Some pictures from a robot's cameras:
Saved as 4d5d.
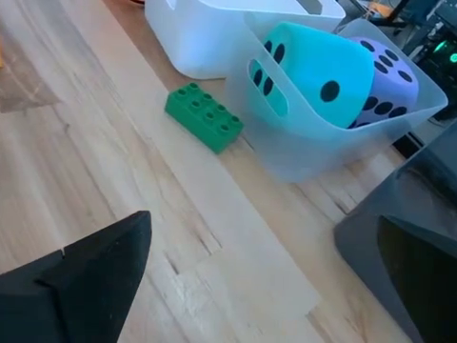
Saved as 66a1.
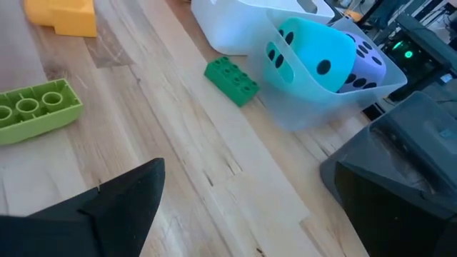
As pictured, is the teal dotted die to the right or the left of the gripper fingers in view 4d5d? right
